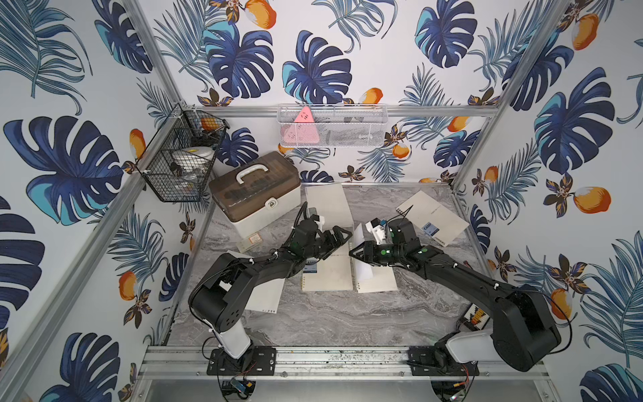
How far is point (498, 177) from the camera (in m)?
0.965
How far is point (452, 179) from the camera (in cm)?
125.0
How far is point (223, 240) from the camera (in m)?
1.038
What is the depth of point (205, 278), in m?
0.496
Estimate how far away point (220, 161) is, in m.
1.176
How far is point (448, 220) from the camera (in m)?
1.106
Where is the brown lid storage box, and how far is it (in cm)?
(241, 191), 99.1 cm
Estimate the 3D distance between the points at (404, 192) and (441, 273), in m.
0.694
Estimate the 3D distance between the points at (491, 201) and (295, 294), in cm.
85.9
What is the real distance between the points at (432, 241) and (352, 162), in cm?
49.8
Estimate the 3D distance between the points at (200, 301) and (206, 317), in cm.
3.4
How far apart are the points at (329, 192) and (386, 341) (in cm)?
67.3
